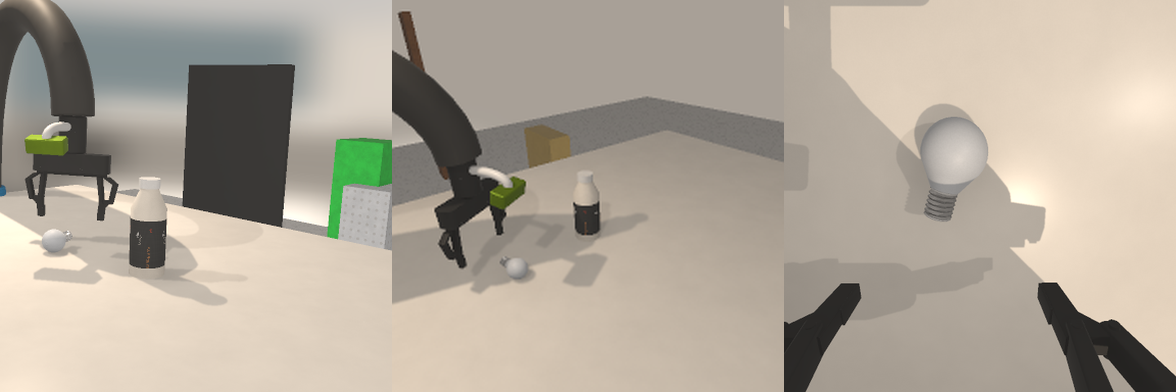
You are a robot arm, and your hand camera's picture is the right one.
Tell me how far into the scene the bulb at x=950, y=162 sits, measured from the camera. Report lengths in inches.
Around 4.7 in.
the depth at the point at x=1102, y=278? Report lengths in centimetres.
Around 18.2 cm.
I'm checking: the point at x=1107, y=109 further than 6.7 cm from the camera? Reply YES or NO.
YES.
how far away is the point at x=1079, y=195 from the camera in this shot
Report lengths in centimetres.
Around 16.6 cm.
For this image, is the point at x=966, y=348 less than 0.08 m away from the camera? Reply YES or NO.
NO.
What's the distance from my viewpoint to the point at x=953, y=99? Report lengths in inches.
Around 5.8 in.
